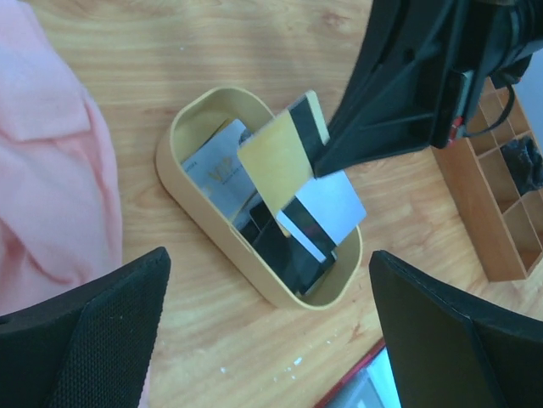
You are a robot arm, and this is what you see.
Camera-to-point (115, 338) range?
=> 3.9in
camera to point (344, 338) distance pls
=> 13.5in
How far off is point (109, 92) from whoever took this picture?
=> 10.9in
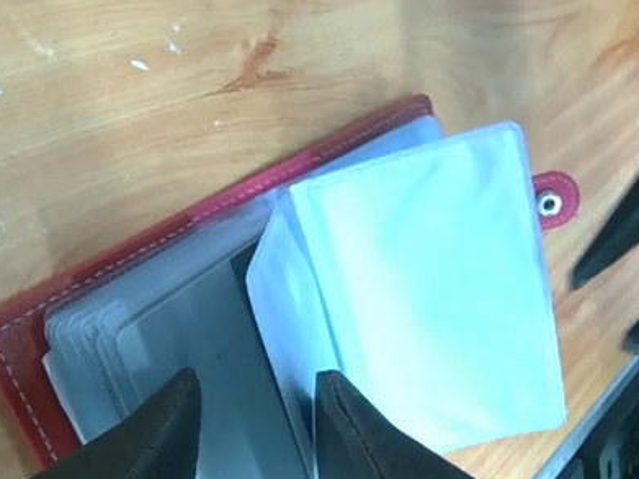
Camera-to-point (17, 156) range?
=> 5.4in
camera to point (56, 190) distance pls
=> 5.7in
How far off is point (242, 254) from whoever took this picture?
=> 6.5in
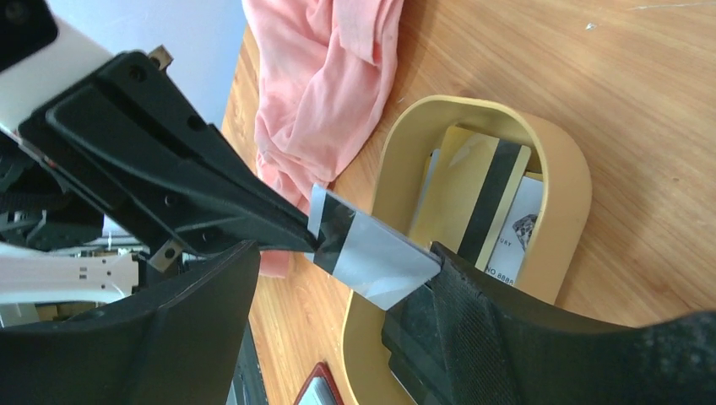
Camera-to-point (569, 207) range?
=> 5.4in
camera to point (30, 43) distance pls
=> 6.0in
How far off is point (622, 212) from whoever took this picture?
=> 5.8in
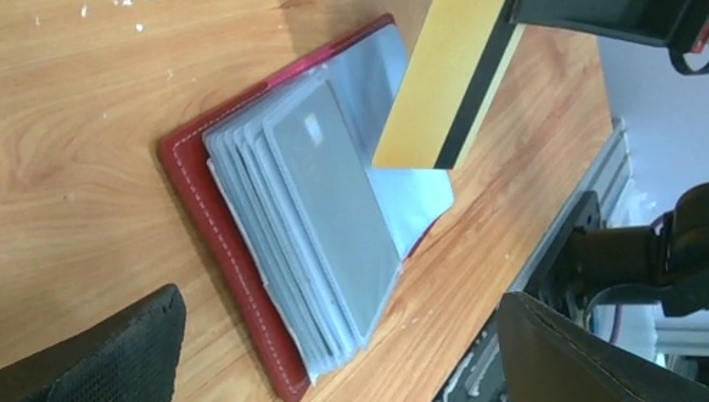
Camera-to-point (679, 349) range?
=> 32.1in
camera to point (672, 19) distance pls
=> 10.7in
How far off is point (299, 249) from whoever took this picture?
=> 8.2in
